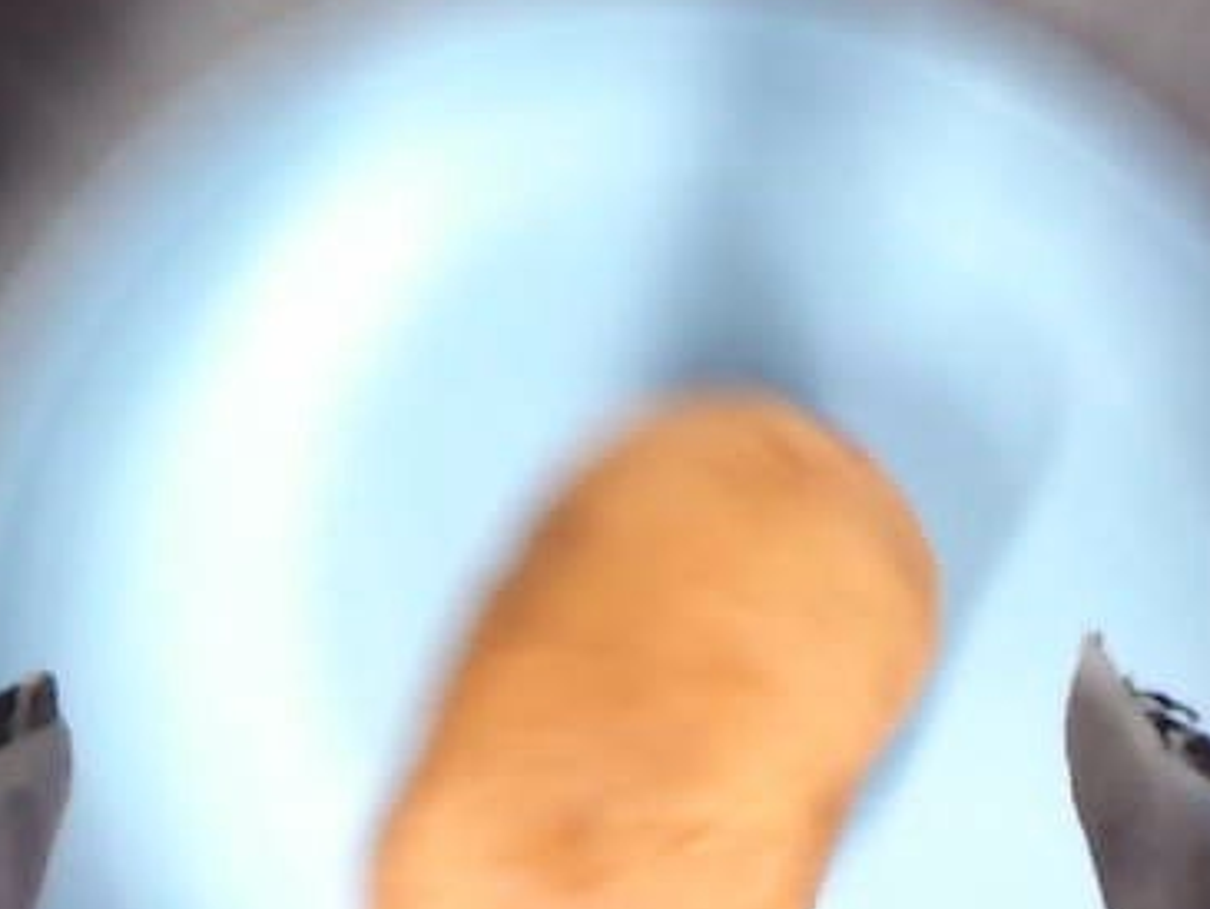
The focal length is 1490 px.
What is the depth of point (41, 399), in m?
0.209
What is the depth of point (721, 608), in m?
0.166
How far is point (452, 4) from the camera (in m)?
0.201
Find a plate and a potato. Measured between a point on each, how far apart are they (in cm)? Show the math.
Plate: pixel (532, 190), depth ≈ 21.5 cm
Potato: pixel (701, 648), depth ≈ 16.6 cm
Offset in the image plane ≈ 6.2 cm
Depth offset = 21.5 − 16.6 = 4.9 cm
Distance = √(offset in the image plane² + depth offset²) = √(6.2² + 4.9²) = 7.9 cm
